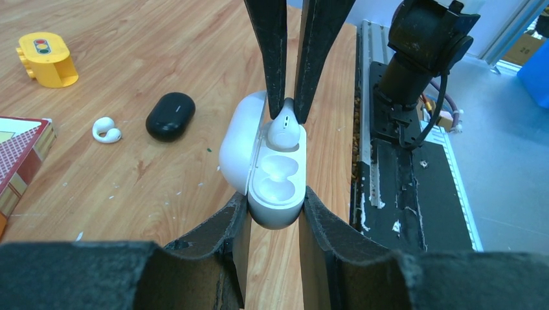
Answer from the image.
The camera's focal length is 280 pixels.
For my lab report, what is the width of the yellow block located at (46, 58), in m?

Probably around 0.048 meters.

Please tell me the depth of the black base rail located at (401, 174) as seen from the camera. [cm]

Close to 32.6 centimeters.

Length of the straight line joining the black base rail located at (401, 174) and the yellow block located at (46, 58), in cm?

roughly 40.2 centimeters

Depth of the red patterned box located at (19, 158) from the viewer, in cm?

The depth is 21.8 centimeters.

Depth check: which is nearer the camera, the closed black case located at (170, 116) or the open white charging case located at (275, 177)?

Looks like the open white charging case.

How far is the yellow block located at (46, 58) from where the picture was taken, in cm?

Depth: 28.3 centimeters.

